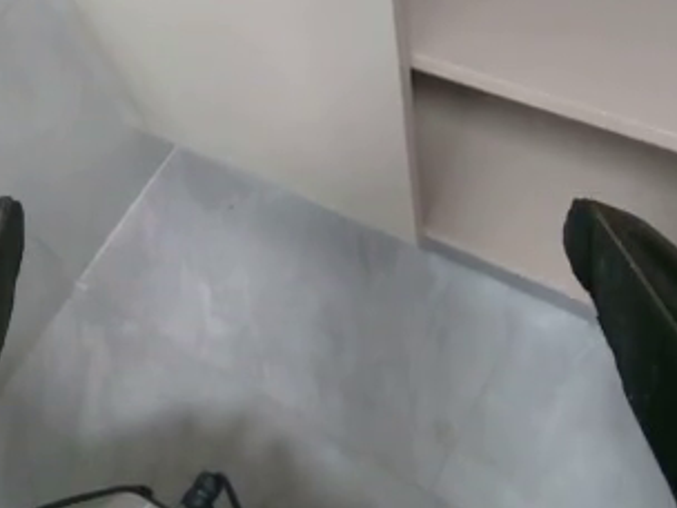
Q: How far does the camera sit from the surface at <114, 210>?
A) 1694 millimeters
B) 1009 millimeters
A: B) 1009 millimeters
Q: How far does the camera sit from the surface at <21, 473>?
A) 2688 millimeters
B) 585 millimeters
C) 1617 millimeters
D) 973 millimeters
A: D) 973 millimeters
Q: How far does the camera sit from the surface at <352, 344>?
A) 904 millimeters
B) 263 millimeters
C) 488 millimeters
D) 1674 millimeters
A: A) 904 millimeters
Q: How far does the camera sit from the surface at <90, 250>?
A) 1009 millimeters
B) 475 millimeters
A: A) 1009 millimeters
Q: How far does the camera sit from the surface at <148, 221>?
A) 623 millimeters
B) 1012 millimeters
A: B) 1012 millimeters
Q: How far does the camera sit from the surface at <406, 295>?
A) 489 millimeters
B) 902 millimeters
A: B) 902 millimeters
